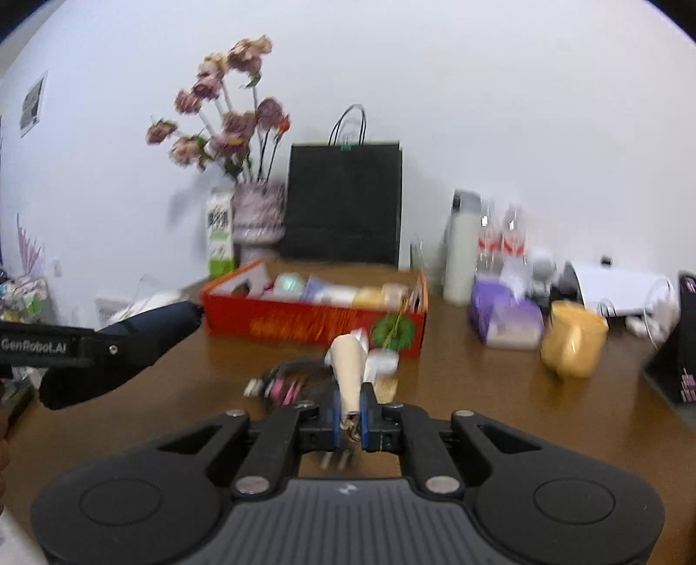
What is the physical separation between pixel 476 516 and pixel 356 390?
0.084 meters

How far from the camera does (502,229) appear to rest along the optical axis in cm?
65.5

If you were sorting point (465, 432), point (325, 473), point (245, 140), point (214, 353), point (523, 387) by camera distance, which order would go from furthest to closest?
point (245, 140) > point (214, 353) > point (523, 387) > point (325, 473) > point (465, 432)

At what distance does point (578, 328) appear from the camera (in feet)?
1.113

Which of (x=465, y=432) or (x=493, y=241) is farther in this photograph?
(x=493, y=241)

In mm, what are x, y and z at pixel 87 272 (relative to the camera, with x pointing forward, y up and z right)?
(1050, 176, -1128)

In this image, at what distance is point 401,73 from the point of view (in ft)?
1.970

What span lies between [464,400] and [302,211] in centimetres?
51.6

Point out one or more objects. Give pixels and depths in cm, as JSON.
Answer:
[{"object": "red box", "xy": [313, 324], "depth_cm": 42.0}, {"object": "beige cone", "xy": [348, 365], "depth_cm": 14.1}, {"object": "yellow mug", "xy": [572, 346], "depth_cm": 32.7}, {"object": "bench", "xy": [479, 391], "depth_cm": 34.4}]

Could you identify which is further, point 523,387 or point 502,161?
point 502,161

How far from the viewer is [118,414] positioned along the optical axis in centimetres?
26.8

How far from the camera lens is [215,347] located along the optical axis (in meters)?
0.424

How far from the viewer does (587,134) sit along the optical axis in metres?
0.537

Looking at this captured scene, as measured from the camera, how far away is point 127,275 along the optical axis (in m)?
0.992

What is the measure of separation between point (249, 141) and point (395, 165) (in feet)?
1.000

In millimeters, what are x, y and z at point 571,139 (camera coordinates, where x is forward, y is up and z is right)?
(555, 416, 530)

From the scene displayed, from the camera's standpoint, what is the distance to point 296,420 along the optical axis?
0.087m

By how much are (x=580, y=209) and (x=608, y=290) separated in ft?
0.685
